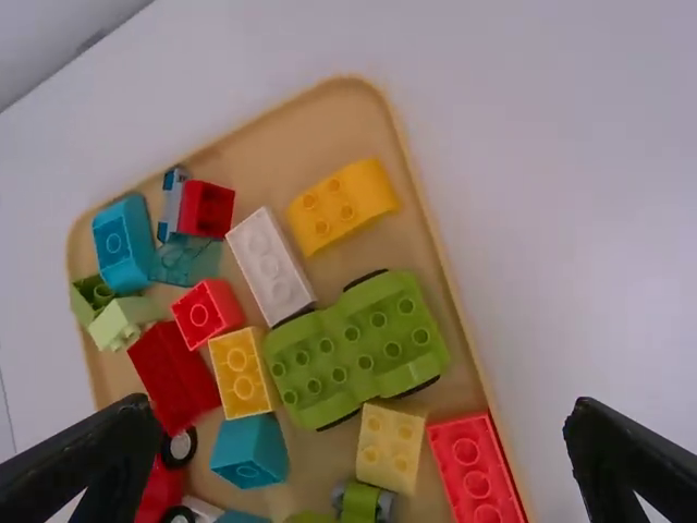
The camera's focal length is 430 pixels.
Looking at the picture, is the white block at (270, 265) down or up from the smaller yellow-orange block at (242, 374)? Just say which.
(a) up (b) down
(a) up

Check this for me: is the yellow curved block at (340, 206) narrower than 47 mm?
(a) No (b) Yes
(b) Yes

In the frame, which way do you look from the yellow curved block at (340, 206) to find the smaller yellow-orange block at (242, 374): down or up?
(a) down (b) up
(a) down

